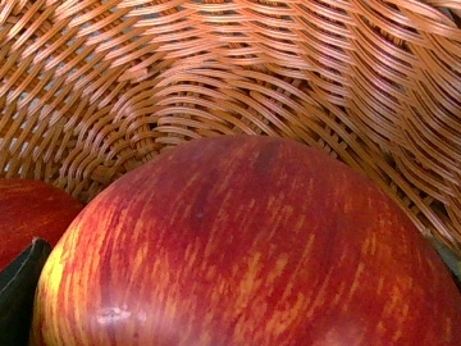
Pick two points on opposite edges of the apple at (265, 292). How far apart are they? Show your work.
Actual size ≈ 6.3 cm
Endpoints: (36, 292), (459, 292)
Size in the image = 459 - 36 = 423 px
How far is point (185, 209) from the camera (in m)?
0.073
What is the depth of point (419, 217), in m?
0.170
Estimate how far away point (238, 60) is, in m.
0.217
